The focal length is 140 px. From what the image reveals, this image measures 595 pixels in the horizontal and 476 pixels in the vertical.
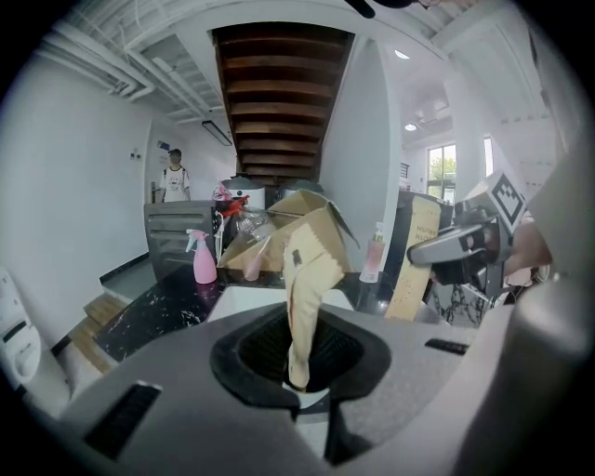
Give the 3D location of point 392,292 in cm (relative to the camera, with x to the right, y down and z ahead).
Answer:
(39.3, 23.1, 48.3)

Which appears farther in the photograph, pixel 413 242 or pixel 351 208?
pixel 351 208

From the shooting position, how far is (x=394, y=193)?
0.788 metres

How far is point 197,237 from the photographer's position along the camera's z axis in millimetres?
434

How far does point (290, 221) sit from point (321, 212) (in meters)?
0.430

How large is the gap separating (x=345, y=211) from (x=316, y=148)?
1.286 metres

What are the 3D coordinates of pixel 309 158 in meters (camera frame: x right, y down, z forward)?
(0.228, -1.361, 2.279)

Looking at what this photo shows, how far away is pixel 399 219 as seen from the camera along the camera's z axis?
91.5 centimetres

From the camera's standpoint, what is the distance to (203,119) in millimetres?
1876

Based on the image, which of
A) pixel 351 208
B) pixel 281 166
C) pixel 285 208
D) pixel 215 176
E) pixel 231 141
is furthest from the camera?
pixel 215 176

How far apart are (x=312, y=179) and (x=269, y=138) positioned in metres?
1.110

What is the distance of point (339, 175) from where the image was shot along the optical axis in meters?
1.599

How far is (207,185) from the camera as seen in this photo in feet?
10.358

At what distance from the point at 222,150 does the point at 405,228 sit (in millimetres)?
4471

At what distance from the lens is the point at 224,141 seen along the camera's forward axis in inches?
114.95

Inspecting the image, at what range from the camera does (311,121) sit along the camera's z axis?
1589 mm

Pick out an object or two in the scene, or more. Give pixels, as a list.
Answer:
- tan packet (305, 280)

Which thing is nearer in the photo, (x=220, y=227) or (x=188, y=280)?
(x=188, y=280)
